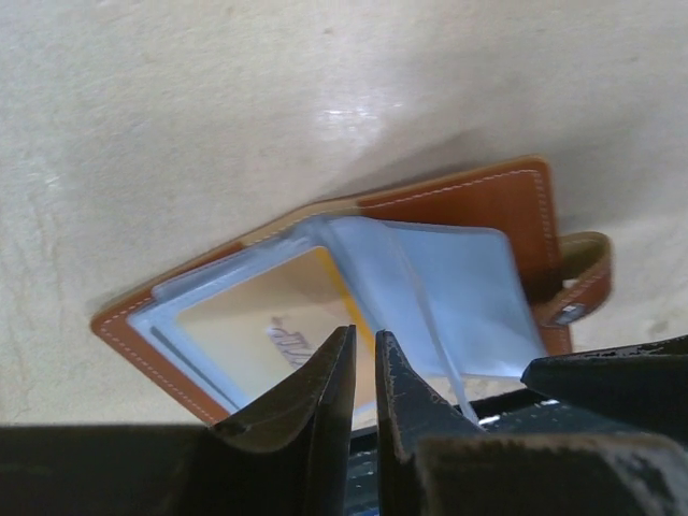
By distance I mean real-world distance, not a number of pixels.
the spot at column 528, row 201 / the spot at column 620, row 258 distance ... 94 millimeters
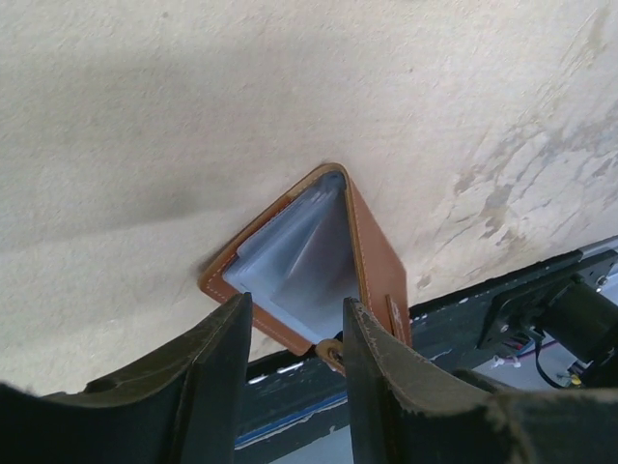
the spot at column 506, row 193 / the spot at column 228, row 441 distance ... 248 millimeters
